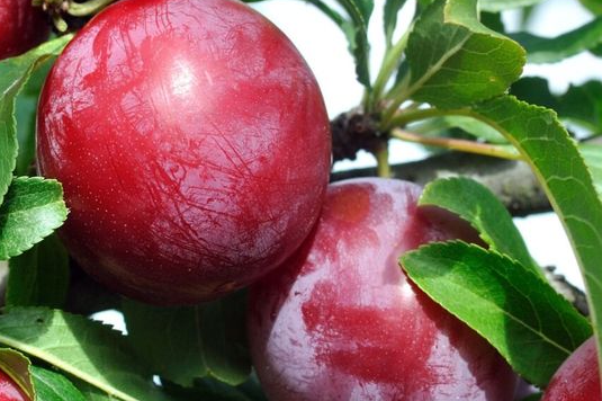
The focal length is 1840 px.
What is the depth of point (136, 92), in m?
0.28
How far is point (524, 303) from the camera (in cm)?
30.3
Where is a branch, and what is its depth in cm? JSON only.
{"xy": [478, 169], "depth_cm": 38.2}
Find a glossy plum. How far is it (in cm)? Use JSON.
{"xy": [183, 144], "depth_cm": 28.3}
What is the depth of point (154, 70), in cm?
28.6
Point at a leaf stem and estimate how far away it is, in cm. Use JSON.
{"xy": [455, 144], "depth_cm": 35.1}
